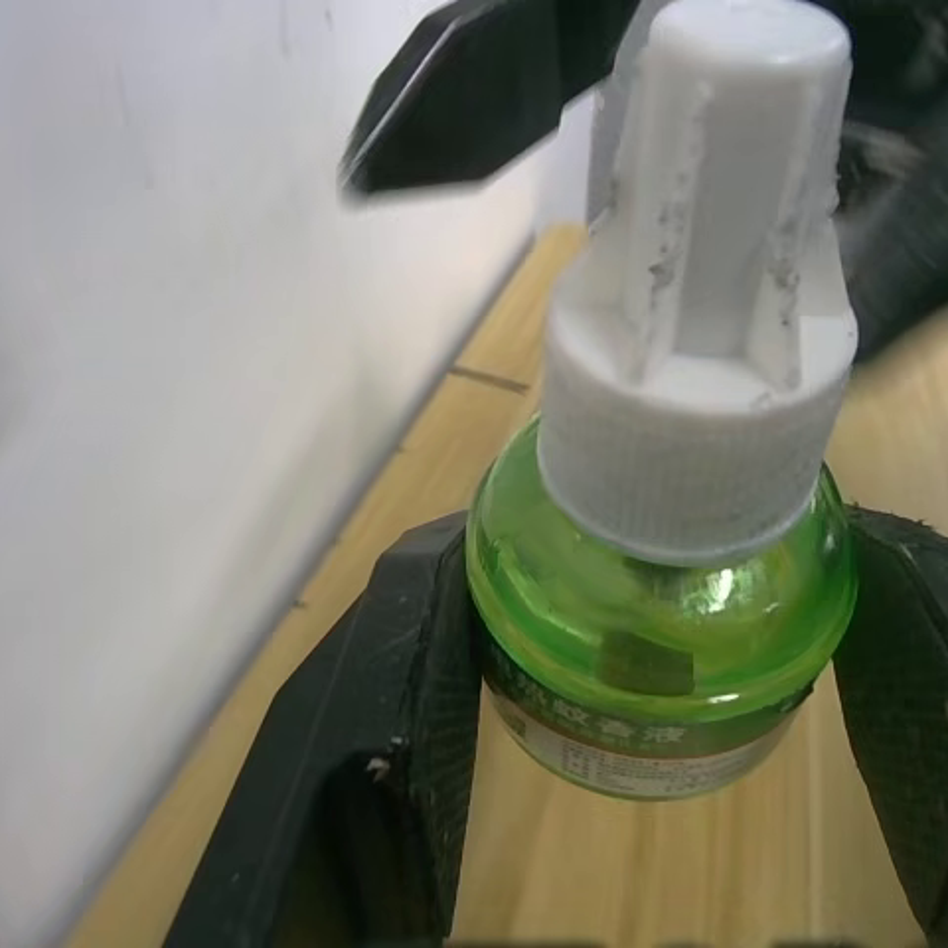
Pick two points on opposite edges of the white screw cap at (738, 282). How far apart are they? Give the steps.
Actual size ≈ 2.1 cm
Edge pixels: (571, 270), (843, 290)
Apparent size = sqrt((843 - 571)^2 + (290 - 270)^2) = 273 px
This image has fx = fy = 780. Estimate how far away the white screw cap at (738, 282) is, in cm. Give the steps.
Depth = focal length * actual size / apparent size = 780 * 2.1 / 273 = 6.0 cm
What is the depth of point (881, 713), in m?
0.07
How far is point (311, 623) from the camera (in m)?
0.27
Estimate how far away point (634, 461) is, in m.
0.06
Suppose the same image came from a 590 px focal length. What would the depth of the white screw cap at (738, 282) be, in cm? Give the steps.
Depth = focal length * actual size / apparent size = 590 * 2.1 / 273 = 4.5 cm
